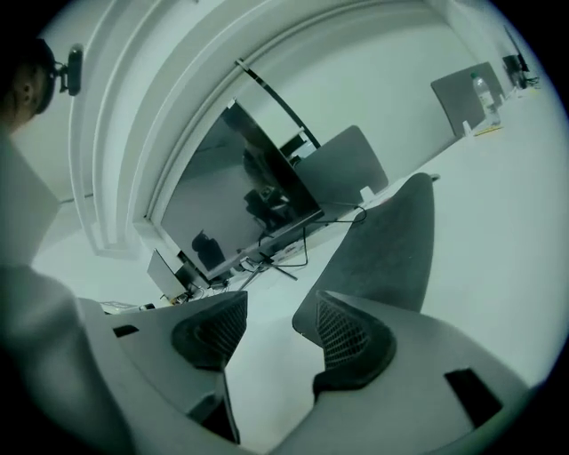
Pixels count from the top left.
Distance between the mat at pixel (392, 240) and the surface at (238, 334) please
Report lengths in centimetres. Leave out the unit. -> 27.5
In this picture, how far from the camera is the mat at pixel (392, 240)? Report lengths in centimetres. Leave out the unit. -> 21.0
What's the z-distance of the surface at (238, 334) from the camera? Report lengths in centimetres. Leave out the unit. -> 7.5
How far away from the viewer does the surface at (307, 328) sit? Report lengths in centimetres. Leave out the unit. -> 20.4
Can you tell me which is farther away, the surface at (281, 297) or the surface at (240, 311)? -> surface at (281, 297)
